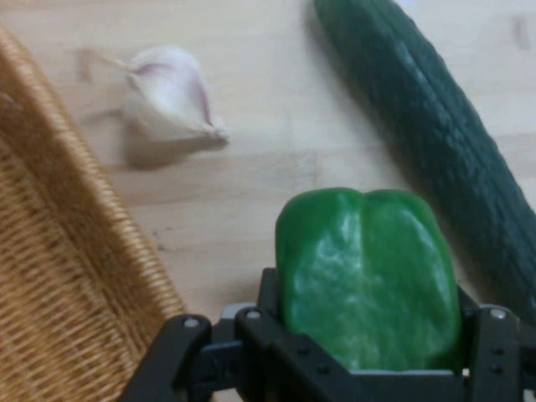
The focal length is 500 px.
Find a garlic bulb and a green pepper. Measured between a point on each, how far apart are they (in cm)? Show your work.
Garlic bulb: pixel (166, 105), depth ≈ 24.8 cm
Green pepper: pixel (367, 284), depth ≈ 14.1 cm
Gap in the image plane ≈ 10.4 cm
Depth gap = 24.8 − 14.1 = 10.7 cm
Total distance = √(gap in the image plane² + depth gap²) = √(10.4² + 10.7²) = 14.9 cm
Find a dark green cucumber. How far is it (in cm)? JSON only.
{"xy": [406, 81], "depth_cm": 25.6}
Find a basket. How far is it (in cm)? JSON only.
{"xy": [88, 296], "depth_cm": 26.7}
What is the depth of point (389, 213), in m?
0.151
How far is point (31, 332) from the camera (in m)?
0.265
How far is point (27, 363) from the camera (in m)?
0.263
